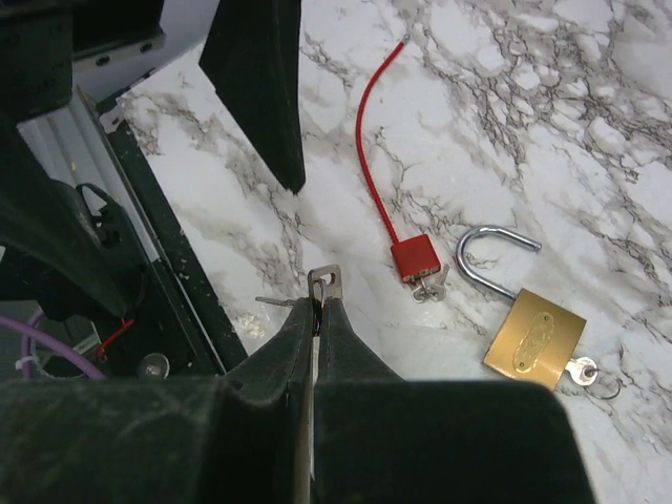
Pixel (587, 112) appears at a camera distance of 36.9 cm.
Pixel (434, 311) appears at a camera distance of 33.6 cm.
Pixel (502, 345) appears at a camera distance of 30.2 cm.
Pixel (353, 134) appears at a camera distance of 41.0 cm.
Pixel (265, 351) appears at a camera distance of 9.7 cm.
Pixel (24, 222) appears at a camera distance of 11.3 cm.
